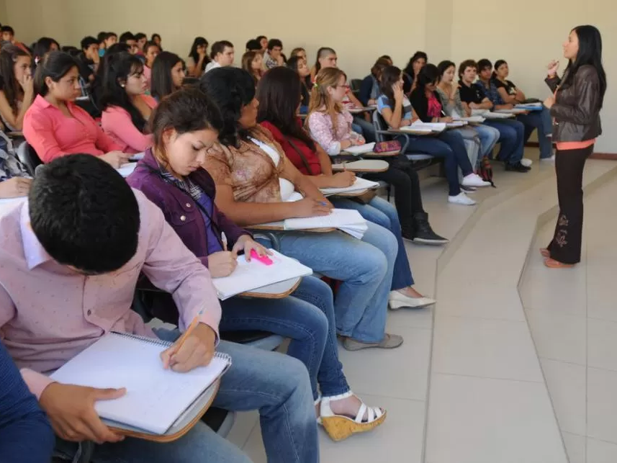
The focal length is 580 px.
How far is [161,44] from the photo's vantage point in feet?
26.5

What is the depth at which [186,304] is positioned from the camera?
1.23 meters

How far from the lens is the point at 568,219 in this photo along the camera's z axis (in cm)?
316

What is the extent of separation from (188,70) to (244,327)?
19.7 ft

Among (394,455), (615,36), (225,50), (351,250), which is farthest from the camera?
(615,36)

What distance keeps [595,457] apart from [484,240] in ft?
6.15

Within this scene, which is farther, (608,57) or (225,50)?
(608,57)

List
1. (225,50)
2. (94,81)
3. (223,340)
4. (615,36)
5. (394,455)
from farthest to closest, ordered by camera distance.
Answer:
1. (615,36)
2. (225,50)
3. (94,81)
4. (394,455)
5. (223,340)

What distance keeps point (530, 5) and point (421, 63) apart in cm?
154

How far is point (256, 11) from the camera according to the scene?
301 inches

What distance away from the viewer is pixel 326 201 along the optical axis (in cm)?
213

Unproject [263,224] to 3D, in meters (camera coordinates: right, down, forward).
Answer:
(-0.15, -0.02, 1.91)

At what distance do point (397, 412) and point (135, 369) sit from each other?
3.55ft

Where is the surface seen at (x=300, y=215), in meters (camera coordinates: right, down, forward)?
(-0.03, -0.05, 1.93)

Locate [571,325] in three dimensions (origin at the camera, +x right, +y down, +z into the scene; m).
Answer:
(1.19, 0.42, 2.62)

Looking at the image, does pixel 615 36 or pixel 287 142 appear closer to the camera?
pixel 287 142

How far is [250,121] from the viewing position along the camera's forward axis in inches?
80.2

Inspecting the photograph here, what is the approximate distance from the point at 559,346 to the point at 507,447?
2.82 feet

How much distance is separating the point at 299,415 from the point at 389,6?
6646 mm

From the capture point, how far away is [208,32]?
791 centimetres

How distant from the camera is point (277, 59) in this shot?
6923mm

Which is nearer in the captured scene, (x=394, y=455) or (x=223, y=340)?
(x=223, y=340)

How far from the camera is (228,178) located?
1911mm
